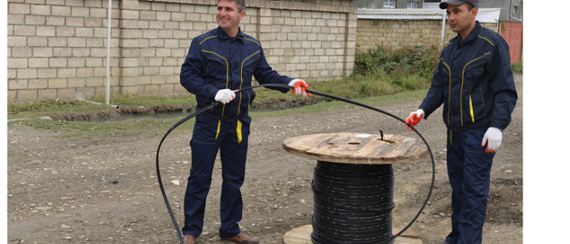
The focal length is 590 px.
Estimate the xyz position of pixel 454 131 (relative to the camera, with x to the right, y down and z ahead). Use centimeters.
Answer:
(125, 7, 440)

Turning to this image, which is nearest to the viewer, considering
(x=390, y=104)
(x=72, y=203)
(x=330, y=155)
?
(x=330, y=155)

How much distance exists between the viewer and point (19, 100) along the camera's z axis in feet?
38.9

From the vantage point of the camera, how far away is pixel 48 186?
20.7 ft

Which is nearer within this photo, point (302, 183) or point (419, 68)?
point (302, 183)

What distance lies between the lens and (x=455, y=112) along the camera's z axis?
14.2 feet

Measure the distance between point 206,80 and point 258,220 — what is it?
63.5 inches

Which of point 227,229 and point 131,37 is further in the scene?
point 131,37

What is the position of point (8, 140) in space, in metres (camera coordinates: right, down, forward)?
(-4.03, 0.27, 8.46)

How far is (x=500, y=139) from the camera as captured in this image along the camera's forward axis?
13.2ft

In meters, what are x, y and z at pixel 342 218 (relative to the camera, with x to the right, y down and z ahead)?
(0.44, 0.73, 4.50)

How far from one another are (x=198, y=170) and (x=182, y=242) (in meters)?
0.57

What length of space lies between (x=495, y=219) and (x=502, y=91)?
198cm

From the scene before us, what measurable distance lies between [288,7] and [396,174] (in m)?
10.0

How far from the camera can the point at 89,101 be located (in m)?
12.7

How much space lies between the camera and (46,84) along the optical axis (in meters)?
12.3

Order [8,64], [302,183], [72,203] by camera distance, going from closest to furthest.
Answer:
1. [72,203]
2. [302,183]
3. [8,64]

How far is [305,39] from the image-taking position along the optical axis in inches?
681

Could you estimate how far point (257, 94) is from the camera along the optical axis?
15.0 metres

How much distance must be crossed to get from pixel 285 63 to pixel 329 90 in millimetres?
1512

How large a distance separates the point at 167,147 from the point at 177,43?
6318mm

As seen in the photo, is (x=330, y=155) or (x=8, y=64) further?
(x=8, y=64)

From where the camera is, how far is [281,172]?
23.7 ft
